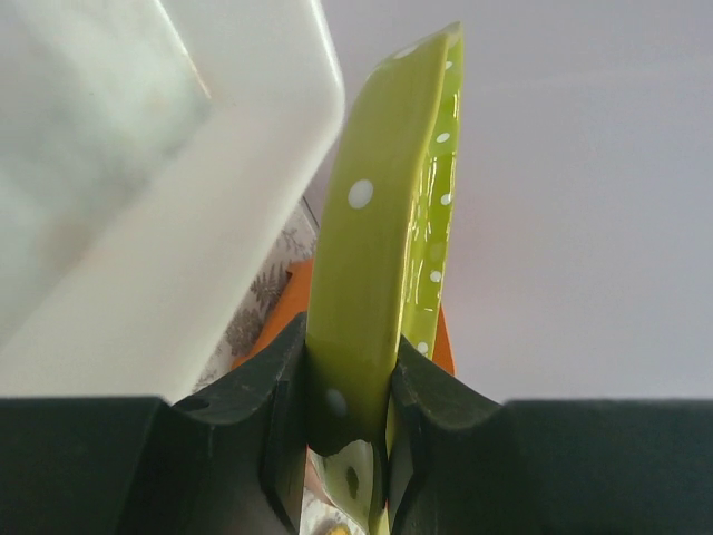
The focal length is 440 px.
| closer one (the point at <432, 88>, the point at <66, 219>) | the point at <432, 88> |
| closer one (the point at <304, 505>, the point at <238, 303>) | the point at <238, 303> |
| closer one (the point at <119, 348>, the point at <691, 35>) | the point at <119, 348> |
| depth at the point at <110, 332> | 26.2cm |
